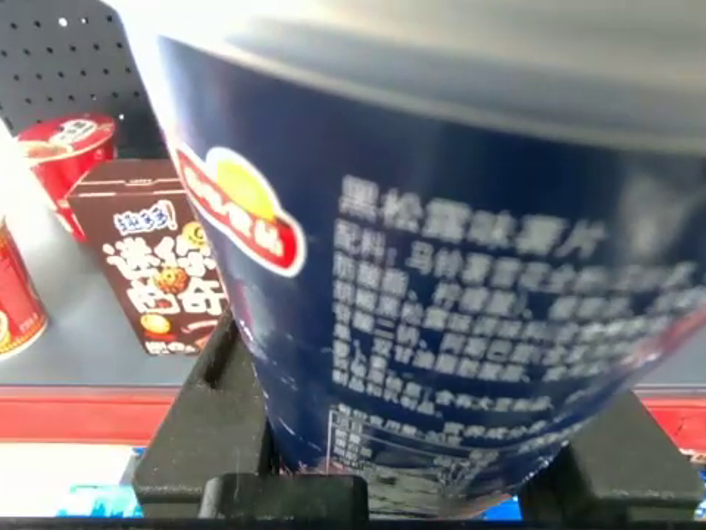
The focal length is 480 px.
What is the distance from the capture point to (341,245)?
0.139ft

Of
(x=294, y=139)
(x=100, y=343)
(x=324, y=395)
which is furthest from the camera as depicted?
(x=100, y=343)

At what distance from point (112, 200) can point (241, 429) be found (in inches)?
9.49

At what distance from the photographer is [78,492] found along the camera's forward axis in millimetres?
594

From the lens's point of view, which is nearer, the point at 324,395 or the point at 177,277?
the point at 324,395

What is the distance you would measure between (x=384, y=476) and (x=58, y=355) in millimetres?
389

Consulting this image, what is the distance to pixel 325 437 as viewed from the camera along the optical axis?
7.0 centimetres

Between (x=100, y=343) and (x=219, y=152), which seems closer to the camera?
(x=219, y=152)

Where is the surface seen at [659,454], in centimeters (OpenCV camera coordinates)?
(4.9, 3.0, 7.7)

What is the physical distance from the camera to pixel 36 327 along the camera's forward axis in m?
0.388

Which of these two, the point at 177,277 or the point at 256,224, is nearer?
the point at 256,224

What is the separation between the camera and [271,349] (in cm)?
6.0

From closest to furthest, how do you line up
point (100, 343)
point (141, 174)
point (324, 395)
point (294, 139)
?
point (294, 139)
point (324, 395)
point (141, 174)
point (100, 343)

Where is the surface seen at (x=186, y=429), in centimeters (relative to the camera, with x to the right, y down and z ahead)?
(-2.8, 2.7, 7.8)

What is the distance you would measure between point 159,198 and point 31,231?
333 millimetres

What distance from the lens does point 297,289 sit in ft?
0.160

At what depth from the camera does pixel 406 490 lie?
0.075 m

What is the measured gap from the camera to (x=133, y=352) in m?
0.376

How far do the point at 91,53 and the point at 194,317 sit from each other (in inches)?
12.58

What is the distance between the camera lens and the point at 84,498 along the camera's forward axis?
0.588 metres

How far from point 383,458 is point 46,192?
485 millimetres

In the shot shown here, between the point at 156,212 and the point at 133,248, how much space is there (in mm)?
35

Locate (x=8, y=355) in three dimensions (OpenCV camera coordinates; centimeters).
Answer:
(-27.9, 7.3, 37.5)
